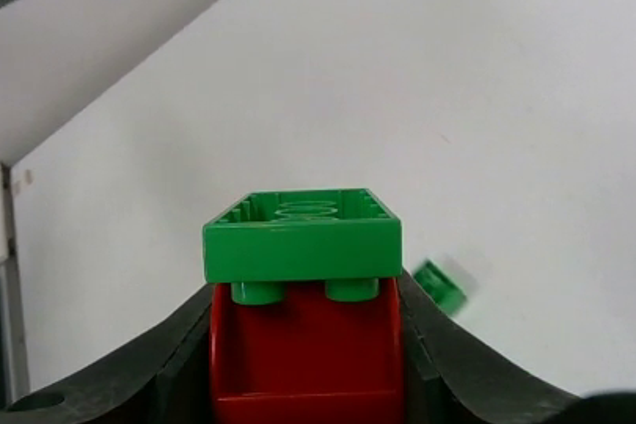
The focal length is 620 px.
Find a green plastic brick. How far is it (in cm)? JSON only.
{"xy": [311, 234], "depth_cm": 10.0}
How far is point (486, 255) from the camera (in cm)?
41.3
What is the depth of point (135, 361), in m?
0.089
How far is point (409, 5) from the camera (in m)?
0.581
